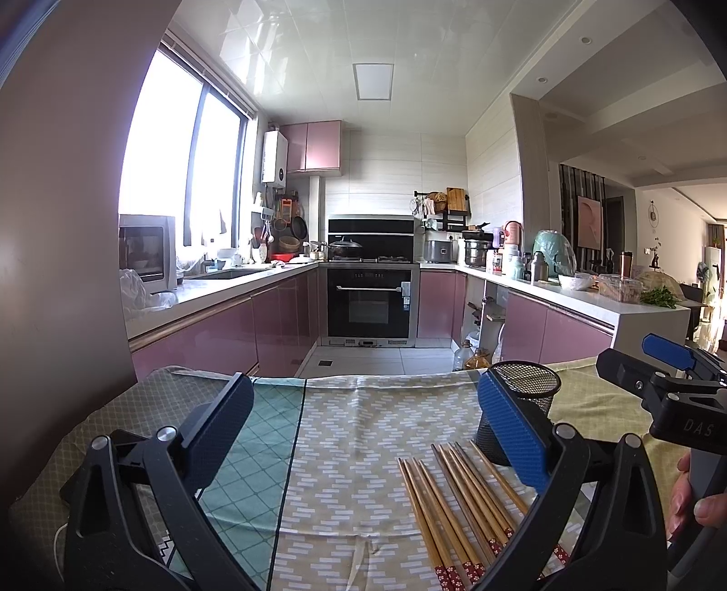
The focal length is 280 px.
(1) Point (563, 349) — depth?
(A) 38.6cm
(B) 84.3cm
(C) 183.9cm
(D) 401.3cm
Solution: B
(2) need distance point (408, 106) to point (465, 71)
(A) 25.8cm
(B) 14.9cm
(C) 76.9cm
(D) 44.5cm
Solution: C
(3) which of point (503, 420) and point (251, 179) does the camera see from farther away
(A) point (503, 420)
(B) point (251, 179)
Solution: B
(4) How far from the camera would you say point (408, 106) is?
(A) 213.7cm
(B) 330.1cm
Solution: A
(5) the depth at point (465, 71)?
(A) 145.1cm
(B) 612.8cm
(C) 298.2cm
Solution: A
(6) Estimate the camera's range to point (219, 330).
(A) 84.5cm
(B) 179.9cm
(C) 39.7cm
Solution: A
